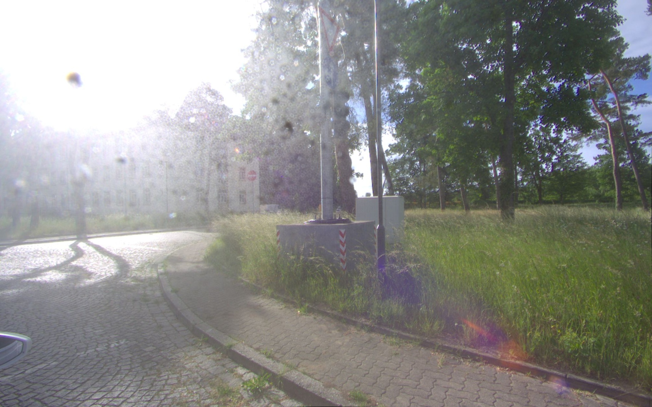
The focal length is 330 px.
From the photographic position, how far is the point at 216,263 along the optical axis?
8.40m

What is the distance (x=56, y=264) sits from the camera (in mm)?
9690

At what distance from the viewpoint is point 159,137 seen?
4284 centimetres

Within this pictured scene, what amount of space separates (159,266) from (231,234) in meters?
2.00

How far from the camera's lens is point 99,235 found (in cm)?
1976

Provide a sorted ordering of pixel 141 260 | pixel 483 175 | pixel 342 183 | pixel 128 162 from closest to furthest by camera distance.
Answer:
pixel 141 260
pixel 342 183
pixel 483 175
pixel 128 162

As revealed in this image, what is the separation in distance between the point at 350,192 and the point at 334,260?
7486 millimetres

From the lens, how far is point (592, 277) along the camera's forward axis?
343 cm

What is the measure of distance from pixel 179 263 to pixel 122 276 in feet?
4.87

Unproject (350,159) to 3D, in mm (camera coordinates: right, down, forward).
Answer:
(948, -1848, 12856)

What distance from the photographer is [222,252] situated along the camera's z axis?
9.23 meters

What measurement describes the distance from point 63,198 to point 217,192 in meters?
27.5

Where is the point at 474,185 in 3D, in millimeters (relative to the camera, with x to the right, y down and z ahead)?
(8181, -1296, 18475)

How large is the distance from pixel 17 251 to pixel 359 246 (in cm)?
1381

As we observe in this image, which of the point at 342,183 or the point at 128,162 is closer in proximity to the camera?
the point at 342,183

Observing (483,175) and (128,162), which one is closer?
(483,175)

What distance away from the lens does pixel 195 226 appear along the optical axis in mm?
27248

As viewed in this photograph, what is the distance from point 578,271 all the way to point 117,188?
54.3 metres

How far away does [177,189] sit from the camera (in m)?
42.0

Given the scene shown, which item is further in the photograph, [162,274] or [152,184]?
[152,184]

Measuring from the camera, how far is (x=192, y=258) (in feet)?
33.0

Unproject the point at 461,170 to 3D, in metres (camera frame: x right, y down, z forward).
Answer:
(7.00, -1.95, 17.32)

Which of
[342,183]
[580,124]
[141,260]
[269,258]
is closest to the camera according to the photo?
[269,258]
